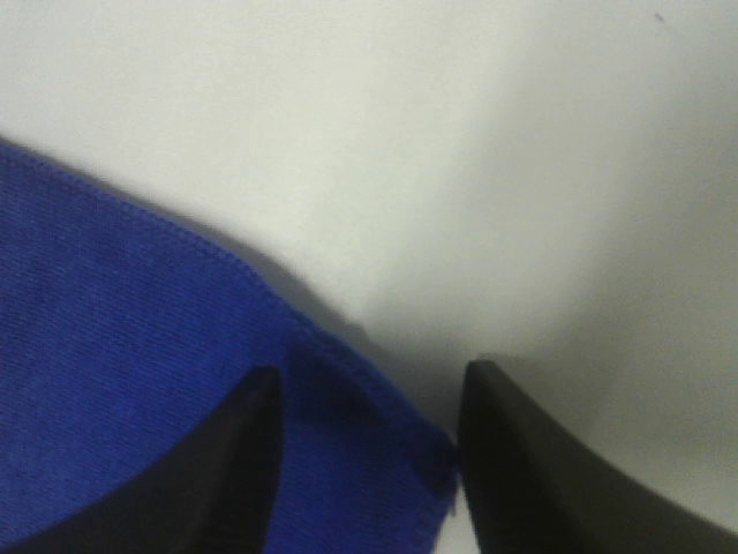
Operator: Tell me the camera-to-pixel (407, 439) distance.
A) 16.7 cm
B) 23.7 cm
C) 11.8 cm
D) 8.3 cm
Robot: C) 11.8 cm
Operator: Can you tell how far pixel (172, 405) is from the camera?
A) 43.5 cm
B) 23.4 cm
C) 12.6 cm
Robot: C) 12.6 cm
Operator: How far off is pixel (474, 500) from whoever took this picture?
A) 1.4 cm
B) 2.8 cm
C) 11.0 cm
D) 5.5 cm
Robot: C) 11.0 cm
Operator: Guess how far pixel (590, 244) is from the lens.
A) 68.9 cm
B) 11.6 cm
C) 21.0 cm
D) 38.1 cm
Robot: B) 11.6 cm
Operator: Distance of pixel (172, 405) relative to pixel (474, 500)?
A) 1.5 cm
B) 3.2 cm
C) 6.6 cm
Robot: C) 6.6 cm
